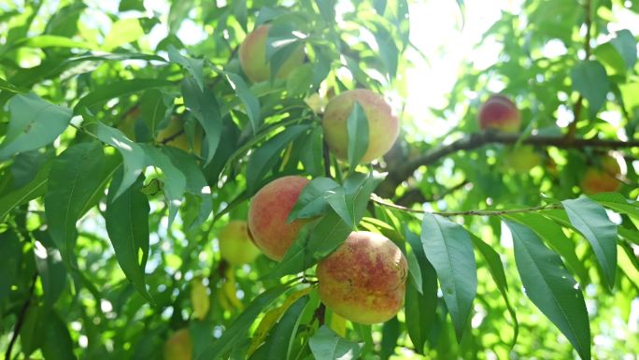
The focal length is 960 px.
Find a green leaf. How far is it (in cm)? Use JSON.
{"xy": [129, 230], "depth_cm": 74.4}
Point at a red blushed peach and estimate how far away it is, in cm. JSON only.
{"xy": [363, 279], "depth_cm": 73.7}
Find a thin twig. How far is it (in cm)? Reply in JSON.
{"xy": [468, 211], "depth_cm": 75.5}
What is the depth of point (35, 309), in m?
1.020
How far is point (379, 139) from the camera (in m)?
0.894
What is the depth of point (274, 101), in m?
0.906
